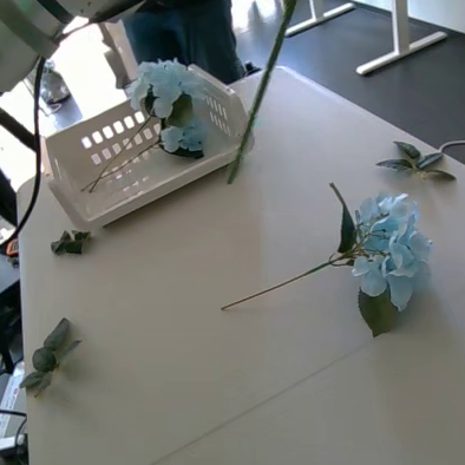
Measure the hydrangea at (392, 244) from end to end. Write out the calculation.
True span ≈ 11.9 cm
Edge pixels: (389, 294), (395, 197)
Apparent span = √((395 − 389)² + (294 − 197)²) = 97 px
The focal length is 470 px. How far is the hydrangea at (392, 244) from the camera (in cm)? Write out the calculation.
Distance = focal length × true span / apparent span = 470 × 11.9 / 97 = 57.7 cm
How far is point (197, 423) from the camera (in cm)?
52.7
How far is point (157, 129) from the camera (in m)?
1.015
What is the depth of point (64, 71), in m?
3.632
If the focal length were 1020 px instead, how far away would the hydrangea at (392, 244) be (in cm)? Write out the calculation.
Distance = focal length × true span / apparent span = 1020 × 11.9 / 97 = 125.1 cm
